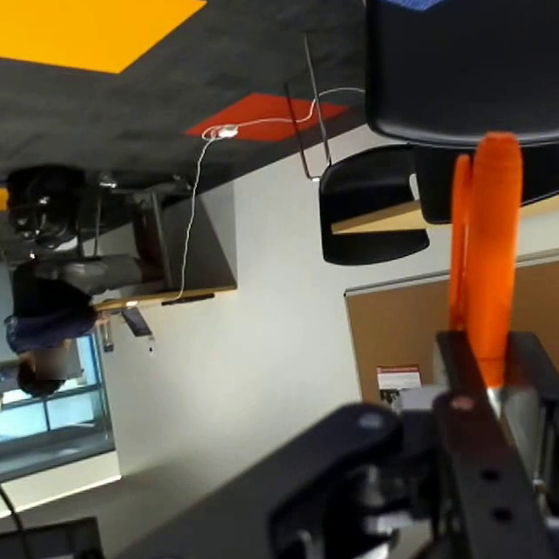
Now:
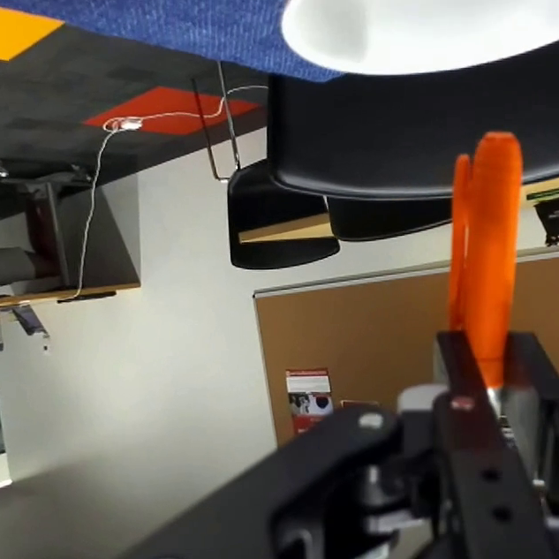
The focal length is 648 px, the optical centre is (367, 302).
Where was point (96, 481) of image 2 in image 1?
[197, 478]
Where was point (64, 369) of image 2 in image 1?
[168, 370]
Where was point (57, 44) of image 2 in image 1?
[161, 55]
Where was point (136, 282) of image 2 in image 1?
[233, 284]
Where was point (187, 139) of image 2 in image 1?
[280, 146]
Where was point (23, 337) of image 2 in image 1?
[131, 339]
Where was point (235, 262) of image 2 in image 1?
[327, 258]
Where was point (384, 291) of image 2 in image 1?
hidden
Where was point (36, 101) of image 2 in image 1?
[143, 111]
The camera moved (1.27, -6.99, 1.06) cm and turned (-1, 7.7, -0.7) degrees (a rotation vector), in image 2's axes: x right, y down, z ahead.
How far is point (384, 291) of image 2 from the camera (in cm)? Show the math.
Same point in image 1: hidden, so can't triangulate
Depth ≈ 283.7 cm
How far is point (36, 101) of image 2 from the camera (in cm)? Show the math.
Same point in image 1: (143, 111)
Lens distortion: small
Corrected for the turn = (143, 111) rotated by (1, -7.7, 0.7) degrees = (41, 84)
Shift in y = 84 − 101 = -17 px
Pixels from centre = 84 − 302 = -218 px
Depth = (focal length × move down − pixels from centre × move ahead) ÷ shift = (648 × (-6.99) − (-218) × 1.06) ÷ (-17) = (-4529.52 − (-231.08)) ÷ (-17) = -4298.44 ÷ (-17) = 252.8 cm
